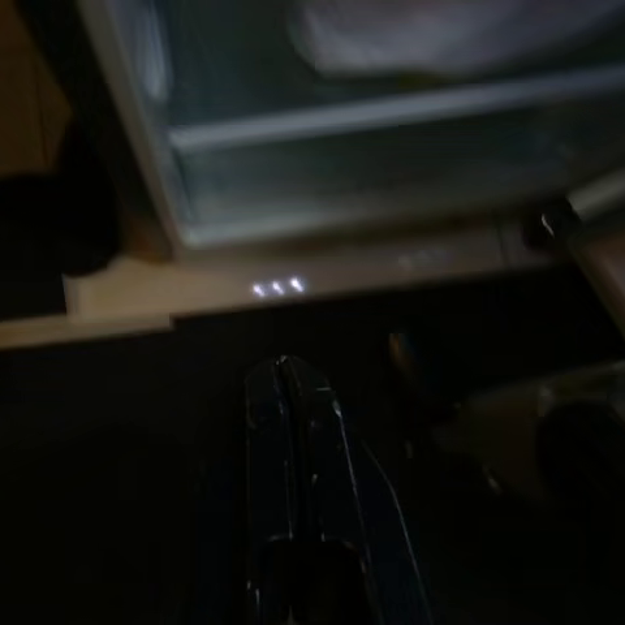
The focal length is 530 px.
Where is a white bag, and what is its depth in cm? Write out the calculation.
Pixel: (349, 38)
Edge pixels: (293, 37), (587, 37)
Span in the image = 587 - 293 = 294 px
True span ~ 19.7 cm
Distance = focal length * true span / span in the image = 530 * 19.7 / 294 = 35.5 cm
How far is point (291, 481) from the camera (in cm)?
7.0
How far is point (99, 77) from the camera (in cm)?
21.8
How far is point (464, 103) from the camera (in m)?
0.350
